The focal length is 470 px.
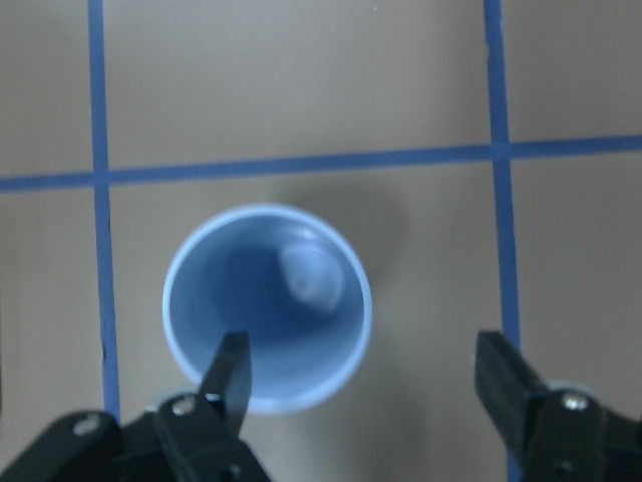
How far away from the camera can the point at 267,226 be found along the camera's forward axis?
254mm

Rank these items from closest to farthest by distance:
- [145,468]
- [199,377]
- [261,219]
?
[145,468]
[199,377]
[261,219]

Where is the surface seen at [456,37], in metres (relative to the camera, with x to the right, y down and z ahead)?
(0.073, -0.116, 0.269)

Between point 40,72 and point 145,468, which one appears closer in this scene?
point 145,468

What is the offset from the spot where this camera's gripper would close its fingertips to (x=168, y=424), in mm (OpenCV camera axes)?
(-45, 0, -61)

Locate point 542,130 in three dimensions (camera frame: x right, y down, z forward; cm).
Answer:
(12.0, -6.2, 26.5)

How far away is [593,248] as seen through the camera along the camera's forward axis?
263 millimetres

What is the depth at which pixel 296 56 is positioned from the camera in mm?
277

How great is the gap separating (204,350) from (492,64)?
8.59 inches

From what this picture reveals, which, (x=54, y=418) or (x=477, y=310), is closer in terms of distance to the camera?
(x=477, y=310)

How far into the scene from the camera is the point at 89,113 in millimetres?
288

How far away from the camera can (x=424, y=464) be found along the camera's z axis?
0.894 feet

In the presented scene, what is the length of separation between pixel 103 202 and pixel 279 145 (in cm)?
11.4

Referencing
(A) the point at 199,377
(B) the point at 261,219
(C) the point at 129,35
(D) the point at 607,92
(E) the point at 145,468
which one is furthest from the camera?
(C) the point at 129,35

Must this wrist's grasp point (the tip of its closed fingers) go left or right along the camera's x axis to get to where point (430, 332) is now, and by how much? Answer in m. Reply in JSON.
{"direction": "right", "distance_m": 0.047}

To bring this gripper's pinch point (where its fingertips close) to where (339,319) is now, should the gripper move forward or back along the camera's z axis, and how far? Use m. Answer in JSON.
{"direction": "forward", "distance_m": 0.101}

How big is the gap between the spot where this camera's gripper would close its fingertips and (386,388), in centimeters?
12.6

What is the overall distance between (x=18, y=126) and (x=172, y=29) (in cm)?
11.4

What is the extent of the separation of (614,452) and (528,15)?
0.814 ft

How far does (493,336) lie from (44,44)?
30.9cm

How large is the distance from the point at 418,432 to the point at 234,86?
230 mm

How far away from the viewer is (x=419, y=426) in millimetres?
272

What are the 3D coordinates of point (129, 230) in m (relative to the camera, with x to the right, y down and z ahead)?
(-0.121, -0.005, 0.286)

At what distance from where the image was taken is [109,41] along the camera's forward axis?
0.287 m

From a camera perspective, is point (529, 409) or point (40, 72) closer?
point (529, 409)

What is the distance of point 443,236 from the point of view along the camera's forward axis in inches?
10.63

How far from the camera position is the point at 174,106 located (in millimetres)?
283
